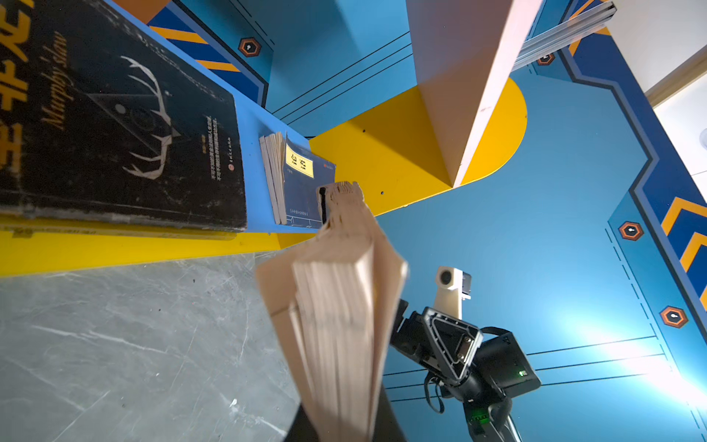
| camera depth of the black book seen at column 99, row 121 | 159 mm |
